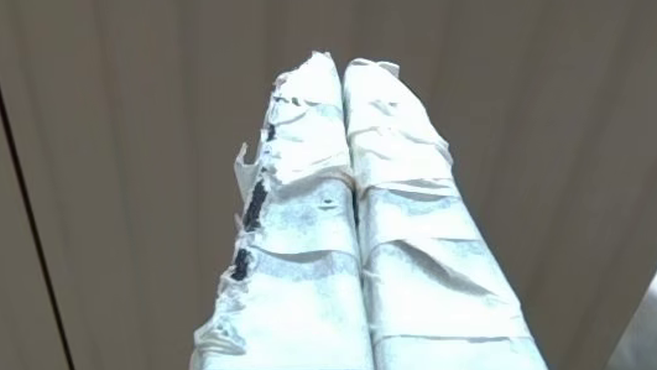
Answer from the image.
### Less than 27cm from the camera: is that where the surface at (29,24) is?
nope

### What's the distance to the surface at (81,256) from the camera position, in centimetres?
52.6cm

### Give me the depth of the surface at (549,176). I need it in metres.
0.474m

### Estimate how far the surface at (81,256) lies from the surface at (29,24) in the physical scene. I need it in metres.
0.185m

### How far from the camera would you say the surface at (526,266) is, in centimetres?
53.5cm

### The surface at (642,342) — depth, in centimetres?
66.1cm

